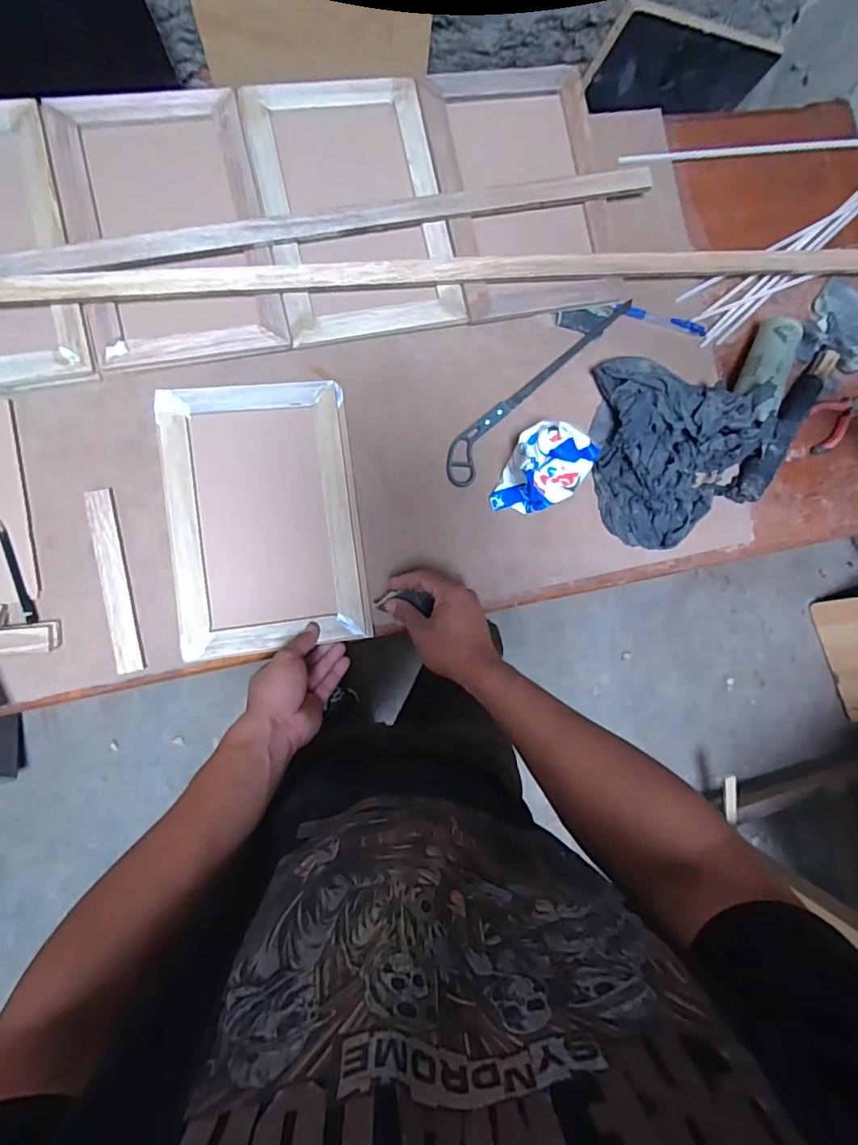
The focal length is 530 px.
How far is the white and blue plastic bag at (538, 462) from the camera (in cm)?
61.4
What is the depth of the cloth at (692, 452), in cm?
64.4
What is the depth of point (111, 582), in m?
0.564
